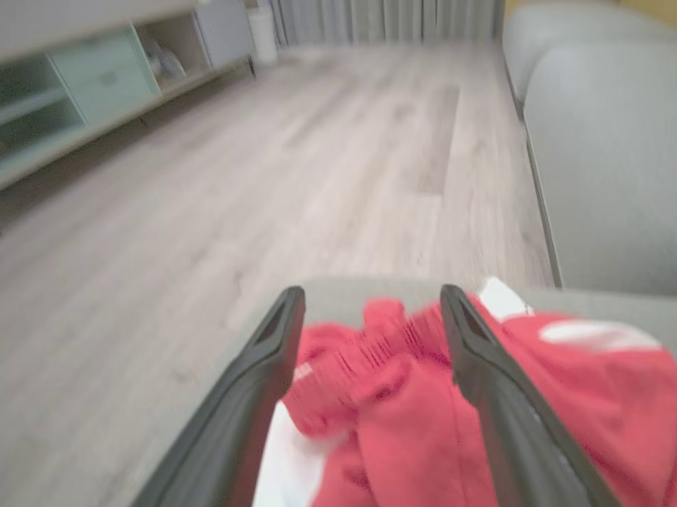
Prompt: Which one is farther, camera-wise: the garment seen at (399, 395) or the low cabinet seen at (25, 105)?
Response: The low cabinet.

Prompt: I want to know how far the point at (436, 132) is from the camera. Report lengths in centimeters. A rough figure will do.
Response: Approx. 149 cm.

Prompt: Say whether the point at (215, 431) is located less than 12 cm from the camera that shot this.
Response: Yes.

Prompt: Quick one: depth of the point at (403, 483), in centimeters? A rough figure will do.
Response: Approx. 11 cm.

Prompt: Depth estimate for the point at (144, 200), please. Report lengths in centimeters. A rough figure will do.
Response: Approx. 135 cm.

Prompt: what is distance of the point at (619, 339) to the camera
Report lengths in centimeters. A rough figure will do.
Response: Approx. 16 cm.

